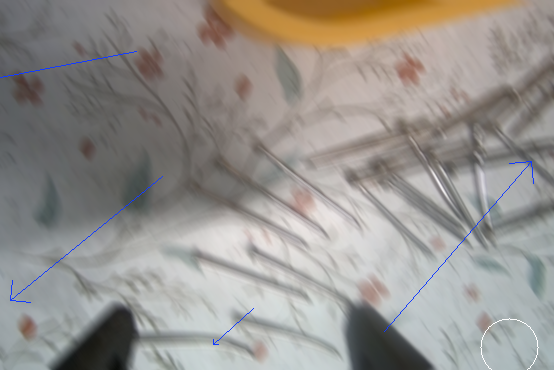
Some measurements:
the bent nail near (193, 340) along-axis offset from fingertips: 38mm
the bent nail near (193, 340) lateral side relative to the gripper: left
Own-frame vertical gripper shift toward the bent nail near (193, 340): down
